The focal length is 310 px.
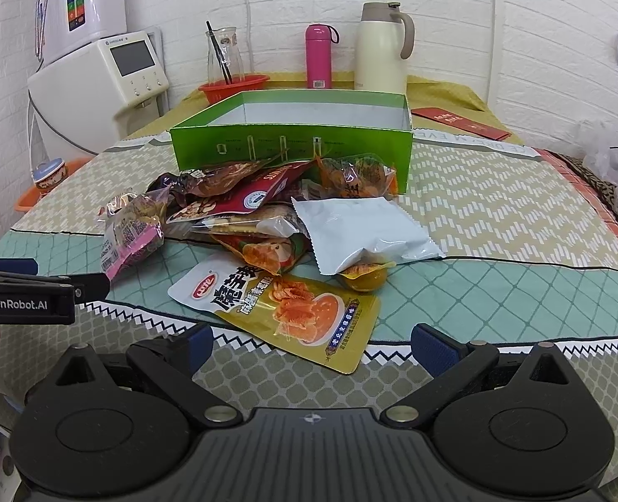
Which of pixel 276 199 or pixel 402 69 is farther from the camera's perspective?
pixel 402 69

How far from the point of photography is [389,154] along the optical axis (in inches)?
11.25

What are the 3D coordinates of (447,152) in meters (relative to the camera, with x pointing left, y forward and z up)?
(-0.202, 0.407, 0.145)

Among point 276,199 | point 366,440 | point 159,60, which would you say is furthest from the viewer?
point 159,60

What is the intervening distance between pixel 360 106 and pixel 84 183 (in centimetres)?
47.2

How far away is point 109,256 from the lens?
8.67 inches

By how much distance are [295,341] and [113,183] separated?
15.21 inches

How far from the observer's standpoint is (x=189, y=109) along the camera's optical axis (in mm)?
719

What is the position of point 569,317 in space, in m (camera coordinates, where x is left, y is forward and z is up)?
(-0.199, 0.171, -0.051)

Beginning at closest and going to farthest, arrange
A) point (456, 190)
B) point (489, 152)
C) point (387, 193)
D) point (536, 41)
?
point (387, 193) → point (456, 190) → point (489, 152) → point (536, 41)

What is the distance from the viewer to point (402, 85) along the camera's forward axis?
0.643 m

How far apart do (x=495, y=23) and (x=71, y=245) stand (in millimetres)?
1003

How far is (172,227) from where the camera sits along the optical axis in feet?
0.799

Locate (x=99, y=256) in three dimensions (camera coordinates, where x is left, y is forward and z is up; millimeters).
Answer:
(207, 256, -6)

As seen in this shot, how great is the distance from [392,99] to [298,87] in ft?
1.409

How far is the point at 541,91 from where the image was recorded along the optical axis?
2.031ft

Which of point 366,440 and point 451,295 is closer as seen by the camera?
point 366,440

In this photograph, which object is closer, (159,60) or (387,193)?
(387,193)

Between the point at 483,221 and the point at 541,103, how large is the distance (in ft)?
2.458

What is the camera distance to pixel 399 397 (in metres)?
0.149

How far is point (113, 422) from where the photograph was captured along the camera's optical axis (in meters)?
0.046

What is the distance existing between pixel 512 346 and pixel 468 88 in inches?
30.96

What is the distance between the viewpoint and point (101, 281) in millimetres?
169
